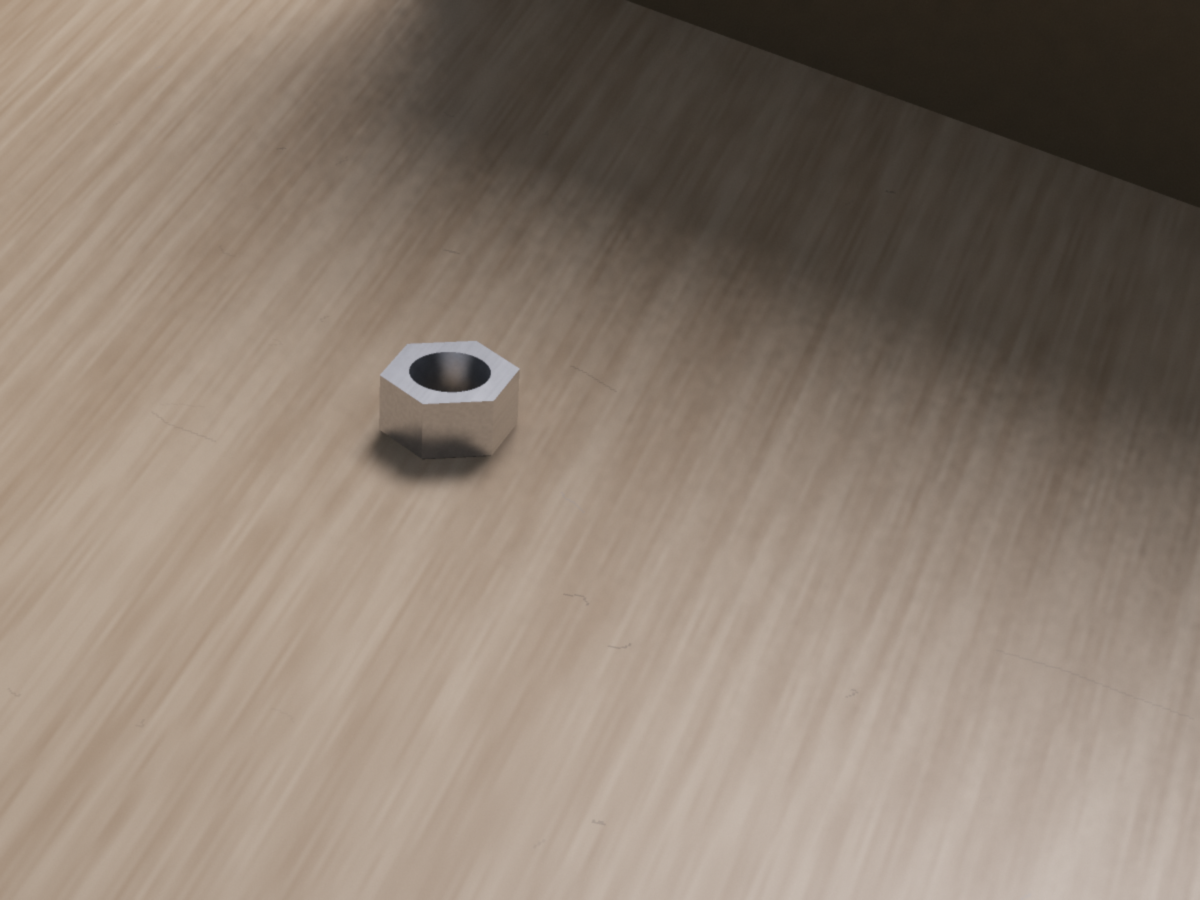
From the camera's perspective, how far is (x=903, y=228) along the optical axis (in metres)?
0.614

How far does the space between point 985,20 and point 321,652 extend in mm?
217

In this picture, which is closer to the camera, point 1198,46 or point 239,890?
point 239,890

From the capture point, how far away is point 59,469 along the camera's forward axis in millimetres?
530

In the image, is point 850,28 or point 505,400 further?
point 850,28

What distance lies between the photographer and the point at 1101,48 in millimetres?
627

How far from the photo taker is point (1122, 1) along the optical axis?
0.620 meters

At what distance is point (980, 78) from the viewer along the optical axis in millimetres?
647

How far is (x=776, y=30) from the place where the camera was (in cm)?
67.4

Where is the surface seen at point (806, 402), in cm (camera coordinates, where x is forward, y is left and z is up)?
(55.9, -3.4, 0.8)

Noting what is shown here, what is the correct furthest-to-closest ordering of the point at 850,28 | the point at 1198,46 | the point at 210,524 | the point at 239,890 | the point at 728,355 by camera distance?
1. the point at 850,28
2. the point at 1198,46
3. the point at 728,355
4. the point at 210,524
5. the point at 239,890

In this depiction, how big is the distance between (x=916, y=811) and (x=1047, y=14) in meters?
0.215

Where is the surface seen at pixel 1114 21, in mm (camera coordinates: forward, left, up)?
(623, -93, 78)

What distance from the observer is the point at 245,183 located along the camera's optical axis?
0.617 meters

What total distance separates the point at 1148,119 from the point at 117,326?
0.193m

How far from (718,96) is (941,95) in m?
0.043

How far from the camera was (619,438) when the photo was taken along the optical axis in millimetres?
546

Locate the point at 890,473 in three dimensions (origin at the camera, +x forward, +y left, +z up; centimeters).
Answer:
(54.0, -4.6, -0.4)

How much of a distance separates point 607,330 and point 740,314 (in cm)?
2.4

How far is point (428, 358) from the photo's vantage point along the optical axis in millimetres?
546

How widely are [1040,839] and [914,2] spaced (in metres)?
0.234

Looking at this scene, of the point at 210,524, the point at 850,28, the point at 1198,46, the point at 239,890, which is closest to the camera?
the point at 239,890
